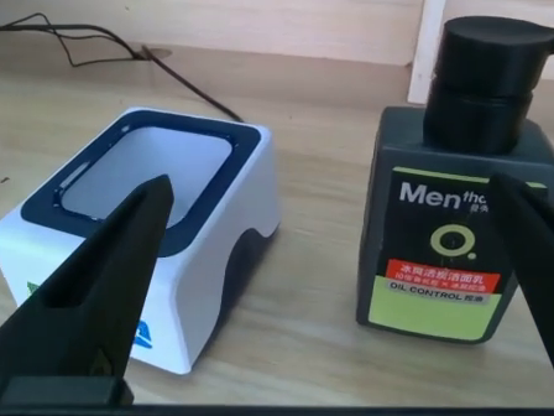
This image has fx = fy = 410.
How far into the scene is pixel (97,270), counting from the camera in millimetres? Approximately 91 millimetres.
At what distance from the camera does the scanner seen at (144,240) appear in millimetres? Approximately 102 millimetres.
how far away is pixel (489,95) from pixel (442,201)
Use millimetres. Approximately 38 millimetres.
